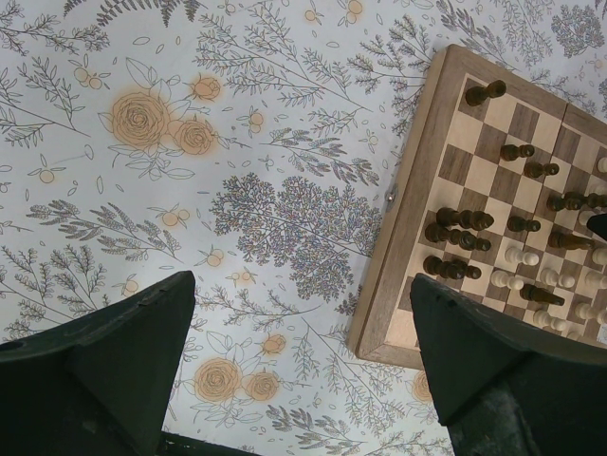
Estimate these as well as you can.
Operator: To drag the pale pawn seen at <503, 279> toward the centre of the photo, which way should it be pulled, left or right?
A: left B: right
Robot: A: left
Operator: If this image were displayed mirrored, would the part of the board seen at <453, 168> show up on the right or left half?
A: right B: left
Robot: B: left
